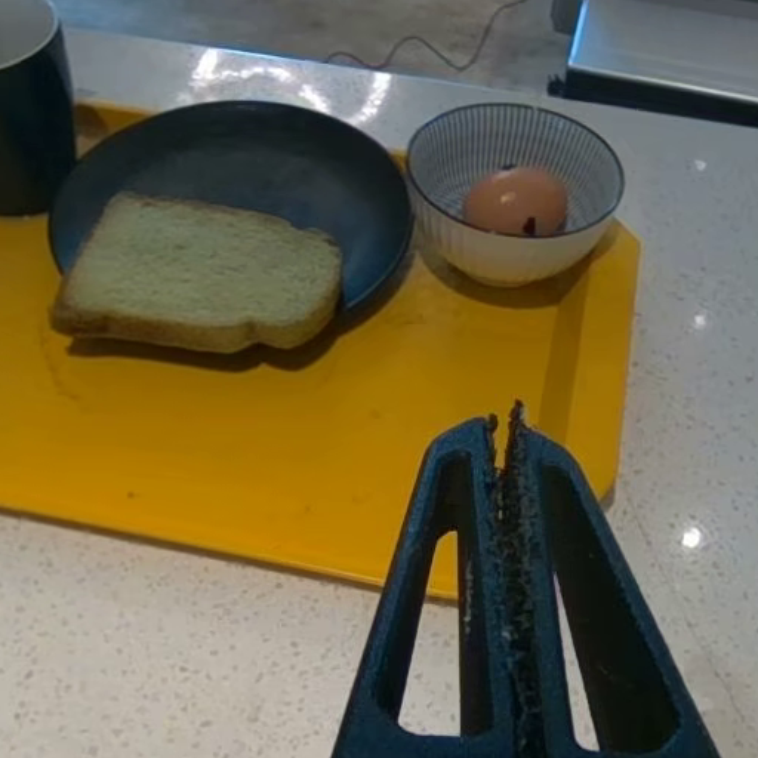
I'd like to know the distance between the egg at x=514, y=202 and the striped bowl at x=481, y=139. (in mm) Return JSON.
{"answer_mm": 48}
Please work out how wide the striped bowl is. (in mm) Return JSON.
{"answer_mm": 115}
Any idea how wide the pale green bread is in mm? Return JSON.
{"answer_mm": 135}
